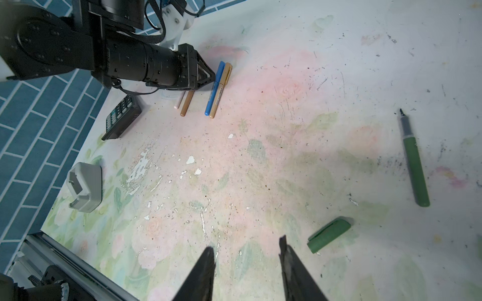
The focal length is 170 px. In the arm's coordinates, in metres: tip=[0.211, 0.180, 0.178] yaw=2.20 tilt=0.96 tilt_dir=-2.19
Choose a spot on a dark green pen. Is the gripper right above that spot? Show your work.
Dark green pen: at (415, 170)
Spot straight below the gripper: (293, 244)
Error right in the image ≈ 0.155 m
Error up in the image ≈ 0.077 m
Image right, in the arm's axes = (cos(yaw), sin(yaw)) = (cos(2.20), sin(2.20)) = (-0.589, 0.808)
Image up, in the arm's axes = (-sin(yaw), cos(yaw)) = (-0.808, -0.589)
Move = error right × image right + error up × image up = 0.155 × (-0.589, 0.808) + 0.077 × (-0.808, -0.589) = (-0.154, 0.080) m
Target = tip + move = (0.211, 0.180) + (-0.154, 0.080) = (0.057, 0.260) m
Distance to move = √((-0.154)² + 0.080²) = 0.174 m
Lined up (within 0.02 m)? 0.174 ≥ 0.02, so no
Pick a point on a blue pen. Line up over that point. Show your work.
Blue pen: at (221, 63)
Spot straight below the gripper: (293, 244)
Error right in the image ≈ -0.122 m
Error up in the image ≈ 0.373 m
Image right, in the arm's axes = (cos(yaw), sin(yaw)) = (cos(2.20), sin(2.20)) = (-0.589, 0.808)
Image up, in the arm's axes = (-sin(yaw), cos(yaw)) = (-0.808, -0.589)
Move = error right × image right + error up × image up = -0.122 × (-0.589, 0.808) + 0.373 × (-0.808, -0.589) = (-0.230, -0.318) m
Target = tip + move = (0.211, 0.180) + (-0.230, -0.318) = (-0.019, -0.138) m
Distance to move = √((-0.230)² + (-0.318)²) = 0.392 m
Lined up to begin with (within 0.02 m)? 0.392 ≥ 0.02, so no
